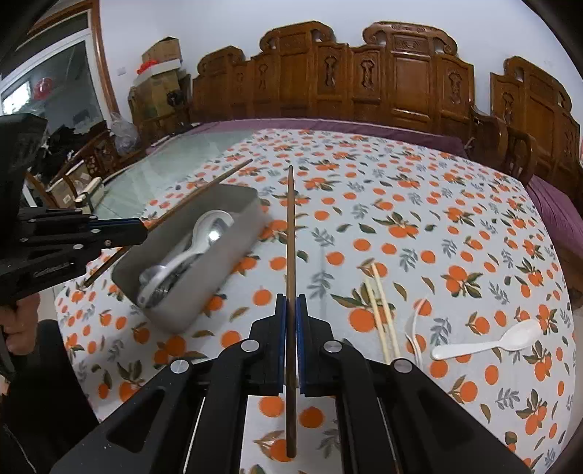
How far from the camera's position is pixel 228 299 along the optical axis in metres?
0.24

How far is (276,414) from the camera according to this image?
0.469 ft

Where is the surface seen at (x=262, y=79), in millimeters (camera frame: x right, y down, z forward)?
(-200, -1086, 1273)

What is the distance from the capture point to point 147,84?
133.3cm

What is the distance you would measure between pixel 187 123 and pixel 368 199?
6.598 feet

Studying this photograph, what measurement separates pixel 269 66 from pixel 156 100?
3.435ft

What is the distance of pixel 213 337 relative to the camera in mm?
203

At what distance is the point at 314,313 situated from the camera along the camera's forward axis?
0.21 metres

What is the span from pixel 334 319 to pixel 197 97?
2.12 metres

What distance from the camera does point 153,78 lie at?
1320 mm

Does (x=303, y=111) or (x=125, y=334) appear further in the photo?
(x=303, y=111)

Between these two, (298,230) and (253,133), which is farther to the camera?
(253,133)

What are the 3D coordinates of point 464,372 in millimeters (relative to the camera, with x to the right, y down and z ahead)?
(163, 124, 134)

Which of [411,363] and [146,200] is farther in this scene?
[146,200]

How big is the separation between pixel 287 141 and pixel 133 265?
0.50 meters

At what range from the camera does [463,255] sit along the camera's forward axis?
0.23 meters

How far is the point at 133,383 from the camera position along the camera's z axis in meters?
0.16

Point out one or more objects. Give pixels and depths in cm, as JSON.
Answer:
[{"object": "tabletop", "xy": [456, 226], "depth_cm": 27.5}]
